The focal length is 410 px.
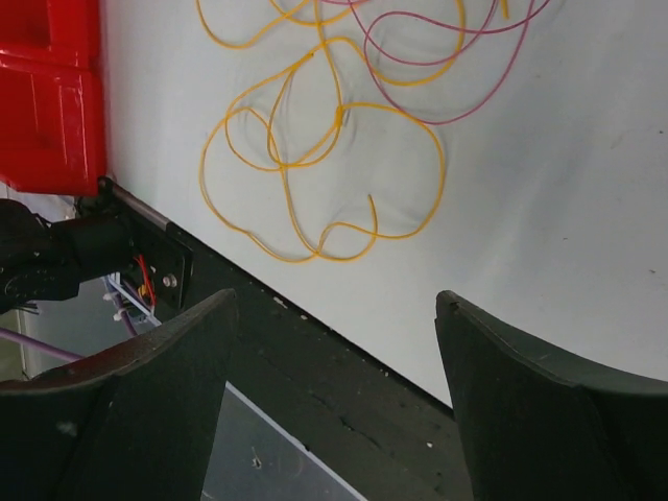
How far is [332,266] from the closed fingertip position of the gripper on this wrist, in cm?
14.6

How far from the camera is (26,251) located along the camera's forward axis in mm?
321

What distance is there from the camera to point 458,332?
0.12 meters

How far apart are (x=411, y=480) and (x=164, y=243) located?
298 millimetres

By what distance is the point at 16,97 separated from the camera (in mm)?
460

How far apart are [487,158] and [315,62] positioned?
0.13m

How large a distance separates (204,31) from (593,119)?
27.3cm

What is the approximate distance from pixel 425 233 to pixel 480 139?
62 mm

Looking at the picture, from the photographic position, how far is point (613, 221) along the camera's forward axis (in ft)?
0.63

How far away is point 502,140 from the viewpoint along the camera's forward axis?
211 millimetres

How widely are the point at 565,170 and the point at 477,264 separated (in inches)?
2.65

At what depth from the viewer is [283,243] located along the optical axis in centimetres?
31.7

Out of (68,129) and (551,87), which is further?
(68,129)

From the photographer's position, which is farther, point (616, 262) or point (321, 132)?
point (321, 132)

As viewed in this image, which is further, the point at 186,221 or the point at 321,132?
the point at 186,221

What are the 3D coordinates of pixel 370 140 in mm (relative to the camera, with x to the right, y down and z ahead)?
(19, -70, 254)

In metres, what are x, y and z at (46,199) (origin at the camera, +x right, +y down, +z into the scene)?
(-0.379, -0.069, 0.523)

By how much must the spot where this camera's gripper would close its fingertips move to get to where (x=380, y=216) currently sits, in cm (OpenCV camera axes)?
(2.8, -4.0, 11.4)

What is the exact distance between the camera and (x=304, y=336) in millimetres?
327

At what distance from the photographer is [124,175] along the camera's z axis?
1.371ft

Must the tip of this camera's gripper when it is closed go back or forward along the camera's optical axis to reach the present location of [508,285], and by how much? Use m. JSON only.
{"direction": "forward", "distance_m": 0.079}

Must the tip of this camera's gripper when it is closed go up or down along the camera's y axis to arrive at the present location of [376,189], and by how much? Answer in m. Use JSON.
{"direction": "up", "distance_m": 0.057}

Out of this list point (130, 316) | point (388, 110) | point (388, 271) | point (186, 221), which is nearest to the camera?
point (388, 110)

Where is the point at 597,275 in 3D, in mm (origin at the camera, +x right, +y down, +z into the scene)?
(129, 11, 202)

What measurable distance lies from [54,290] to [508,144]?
1.234 feet

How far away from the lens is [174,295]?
0.40m

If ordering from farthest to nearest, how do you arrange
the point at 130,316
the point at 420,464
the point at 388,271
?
the point at 130,316, the point at 420,464, the point at 388,271
